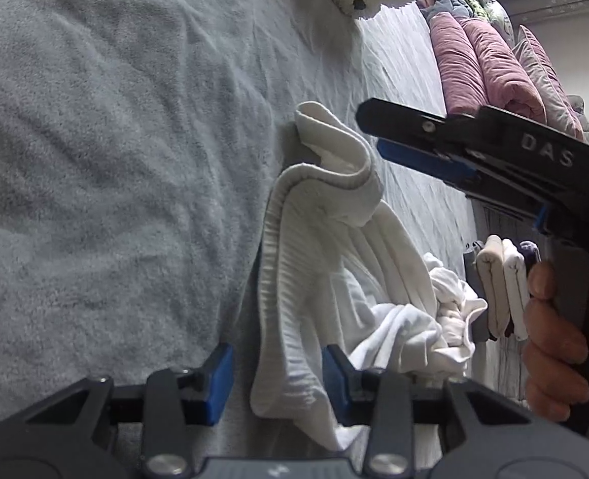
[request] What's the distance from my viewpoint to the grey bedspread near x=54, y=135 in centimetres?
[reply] 10.1 centimetres
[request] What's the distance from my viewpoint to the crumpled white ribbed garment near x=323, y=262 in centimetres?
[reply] 20.8 centimetres
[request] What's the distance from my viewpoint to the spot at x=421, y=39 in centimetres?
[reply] 99.1 centimetres
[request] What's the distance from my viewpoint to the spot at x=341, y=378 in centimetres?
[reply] 10.8 centimetres
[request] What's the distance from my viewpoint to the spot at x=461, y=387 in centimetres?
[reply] 8.5 centimetres
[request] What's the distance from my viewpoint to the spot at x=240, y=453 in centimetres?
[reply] 14.4 centimetres
